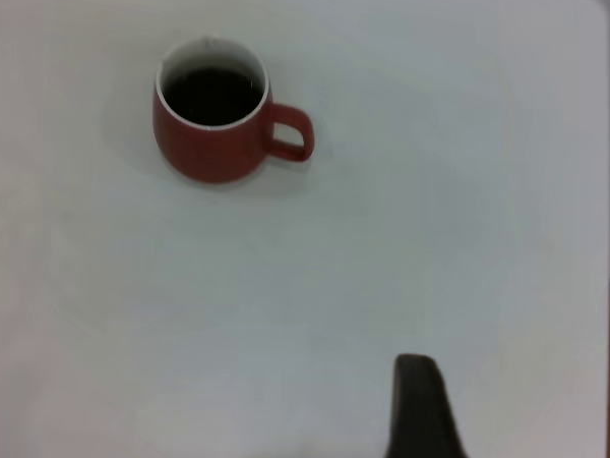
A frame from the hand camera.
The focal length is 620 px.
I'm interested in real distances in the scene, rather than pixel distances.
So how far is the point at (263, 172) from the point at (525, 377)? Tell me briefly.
roughly 25.9 centimeters

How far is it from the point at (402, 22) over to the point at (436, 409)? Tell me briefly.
Somewhere around 55.0 centimeters.

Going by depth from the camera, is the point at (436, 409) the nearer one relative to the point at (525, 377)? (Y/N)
Y.

